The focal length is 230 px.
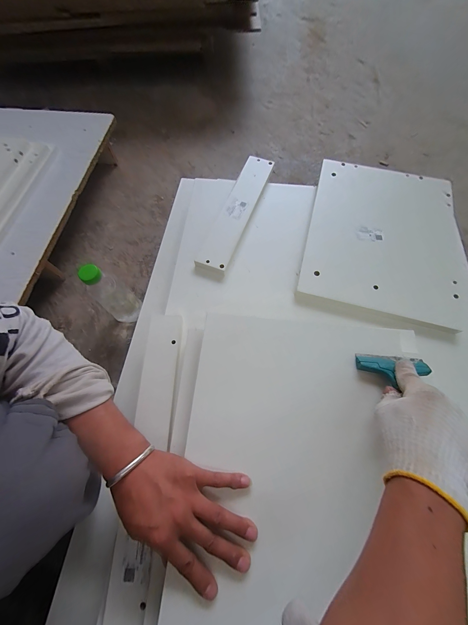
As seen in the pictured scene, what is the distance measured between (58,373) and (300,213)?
0.55 m

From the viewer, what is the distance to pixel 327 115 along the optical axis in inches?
38.45

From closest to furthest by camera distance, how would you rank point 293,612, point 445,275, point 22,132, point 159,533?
point 293,612 < point 159,533 < point 445,275 < point 22,132

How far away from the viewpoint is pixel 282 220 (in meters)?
0.54

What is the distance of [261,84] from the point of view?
1.16m

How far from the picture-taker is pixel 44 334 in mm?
310

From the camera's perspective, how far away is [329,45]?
116.6 centimetres

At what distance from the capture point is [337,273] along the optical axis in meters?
0.48

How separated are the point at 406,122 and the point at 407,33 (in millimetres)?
579

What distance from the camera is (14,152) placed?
68.1 centimetres

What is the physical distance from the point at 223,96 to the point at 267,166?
2.470ft

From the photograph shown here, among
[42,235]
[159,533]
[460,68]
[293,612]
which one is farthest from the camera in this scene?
[460,68]

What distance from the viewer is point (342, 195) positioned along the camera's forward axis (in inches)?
22.05

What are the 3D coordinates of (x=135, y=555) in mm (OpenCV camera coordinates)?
(-134, 330, 317)

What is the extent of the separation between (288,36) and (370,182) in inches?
47.55

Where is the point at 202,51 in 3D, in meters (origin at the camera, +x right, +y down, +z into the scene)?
(-0.140, -1.153, 1.032)

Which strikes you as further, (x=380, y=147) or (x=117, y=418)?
(x=380, y=147)

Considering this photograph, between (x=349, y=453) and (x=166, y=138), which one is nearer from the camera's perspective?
(x=349, y=453)

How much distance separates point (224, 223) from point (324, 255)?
23.3cm

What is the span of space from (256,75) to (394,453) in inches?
63.14

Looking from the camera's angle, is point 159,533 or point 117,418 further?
point 117,418

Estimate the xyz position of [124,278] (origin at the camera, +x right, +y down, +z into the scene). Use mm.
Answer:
(-336, -104, 718)

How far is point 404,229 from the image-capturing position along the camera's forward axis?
51.5 cm
